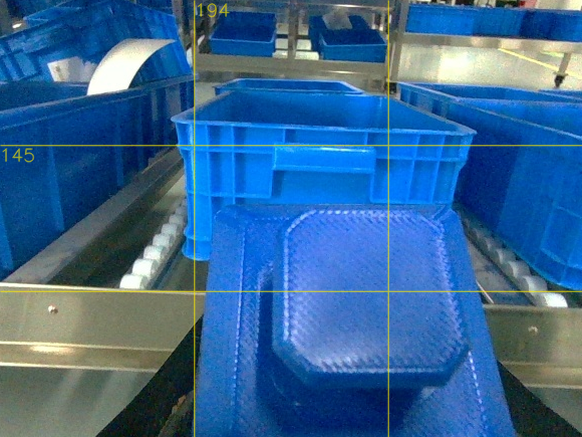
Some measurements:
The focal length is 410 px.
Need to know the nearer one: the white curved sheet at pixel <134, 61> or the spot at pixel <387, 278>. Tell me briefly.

I'd say the spot at pixel <387, 278>.

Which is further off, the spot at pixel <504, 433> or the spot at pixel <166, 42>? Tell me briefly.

That's the spot at pixel <166, 42>.

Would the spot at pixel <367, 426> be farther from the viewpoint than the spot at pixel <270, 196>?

no

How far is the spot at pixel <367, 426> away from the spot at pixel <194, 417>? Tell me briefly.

My estimate is 0.026 m.

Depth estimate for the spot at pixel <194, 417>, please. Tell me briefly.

0.061 m.

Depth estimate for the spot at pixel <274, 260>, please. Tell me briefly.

That's 0.061 m.

